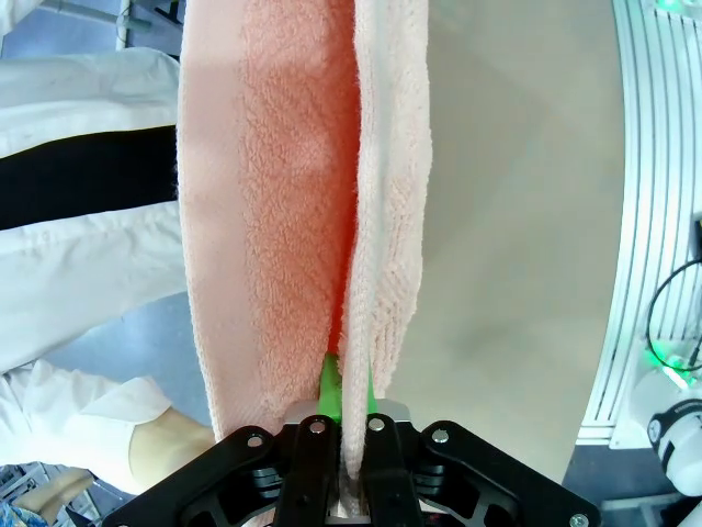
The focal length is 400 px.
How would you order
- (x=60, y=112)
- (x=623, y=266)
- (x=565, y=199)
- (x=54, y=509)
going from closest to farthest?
(x=60, y=112)
(x=565, y=199)
(x=623, y=266)
(x=54, y=509)

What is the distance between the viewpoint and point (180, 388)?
191.8 cm

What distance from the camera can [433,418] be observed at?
566 mm

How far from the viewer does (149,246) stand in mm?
517

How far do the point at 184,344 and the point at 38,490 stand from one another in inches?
60.31

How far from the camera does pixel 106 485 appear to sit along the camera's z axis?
245.6cm

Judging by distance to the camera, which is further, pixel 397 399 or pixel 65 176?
pixel 397 399

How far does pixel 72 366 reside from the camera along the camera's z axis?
2.210 metres

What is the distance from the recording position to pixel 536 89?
0.421 metres

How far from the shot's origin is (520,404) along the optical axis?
52.4 cm

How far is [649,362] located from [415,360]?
456mm

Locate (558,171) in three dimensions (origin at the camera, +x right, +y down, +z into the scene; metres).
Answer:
(0.260, -0.122, 0.439)

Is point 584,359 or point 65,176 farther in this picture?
point 584,359

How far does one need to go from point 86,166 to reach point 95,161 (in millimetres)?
15

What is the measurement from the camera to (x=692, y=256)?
1.689ft

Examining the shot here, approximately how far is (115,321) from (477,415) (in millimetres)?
2067

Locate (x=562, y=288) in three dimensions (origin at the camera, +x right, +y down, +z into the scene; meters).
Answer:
(0.278, 0.024, 0.471)

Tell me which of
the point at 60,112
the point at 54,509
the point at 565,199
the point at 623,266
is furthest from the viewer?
the point at 54,509

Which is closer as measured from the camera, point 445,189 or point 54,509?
point 445,189

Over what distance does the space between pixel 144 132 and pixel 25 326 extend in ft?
0.975

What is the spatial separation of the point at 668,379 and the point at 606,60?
0.531 metres

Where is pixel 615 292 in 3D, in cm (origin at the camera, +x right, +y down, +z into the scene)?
(45.4, 3.9, 57.4)

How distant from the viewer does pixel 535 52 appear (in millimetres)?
409
